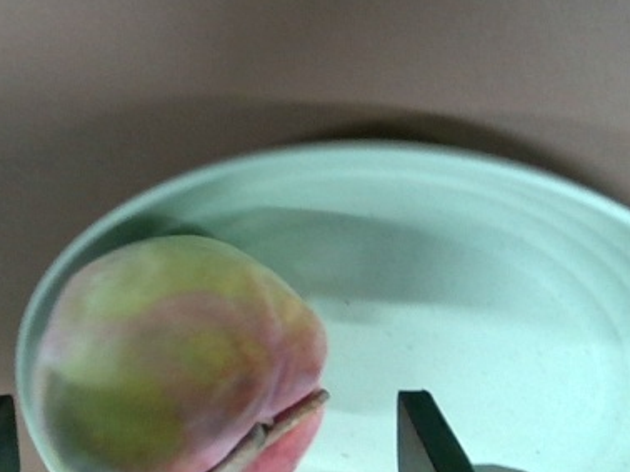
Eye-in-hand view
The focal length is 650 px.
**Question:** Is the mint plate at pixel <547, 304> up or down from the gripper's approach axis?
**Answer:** Up

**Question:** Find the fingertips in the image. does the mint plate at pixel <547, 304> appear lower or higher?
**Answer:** Higher

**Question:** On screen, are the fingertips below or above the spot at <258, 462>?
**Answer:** Above

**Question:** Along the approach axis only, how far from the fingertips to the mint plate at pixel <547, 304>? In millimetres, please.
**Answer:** Roughly 12 millimetres

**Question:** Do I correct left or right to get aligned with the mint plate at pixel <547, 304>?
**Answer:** Right

